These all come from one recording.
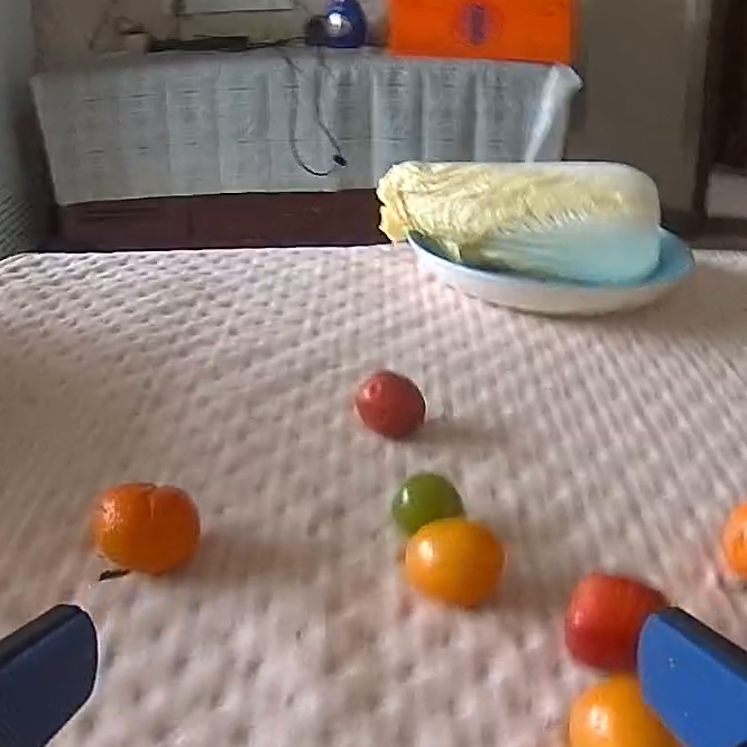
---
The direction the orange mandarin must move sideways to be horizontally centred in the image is right.
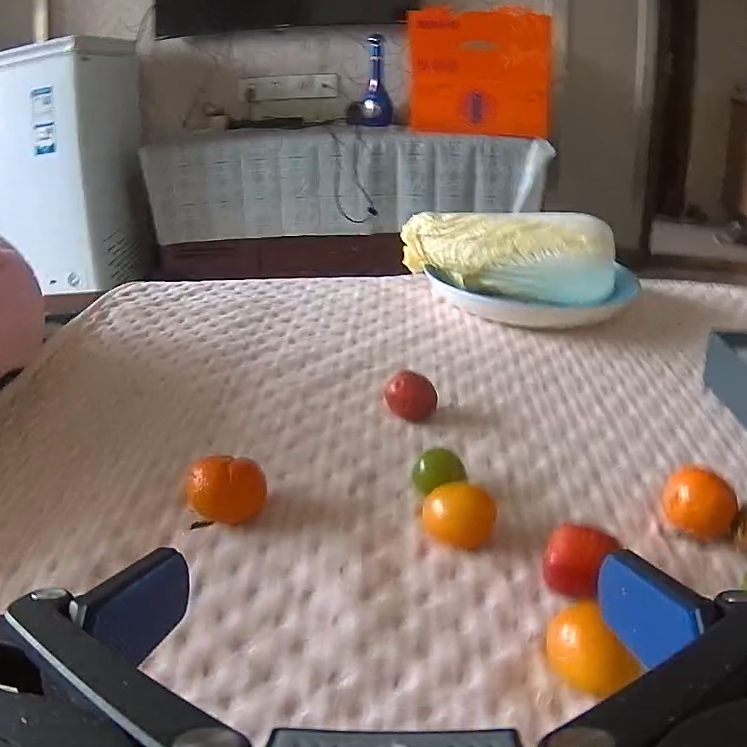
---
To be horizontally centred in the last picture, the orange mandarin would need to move right.
